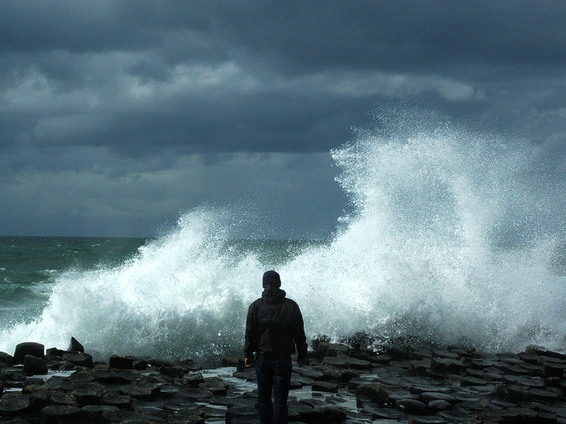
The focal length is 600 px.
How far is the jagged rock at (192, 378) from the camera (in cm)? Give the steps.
Endpoints: (181, 381), (203, 378)
True span: about 36.8 cm
Span in the image = sqrt((203 - 181)^2 + (381 - 378)^2) = 22 px
Depth = focal length * true span / span in the image = 600 * 36.8 / 22 = 1003.6 cm
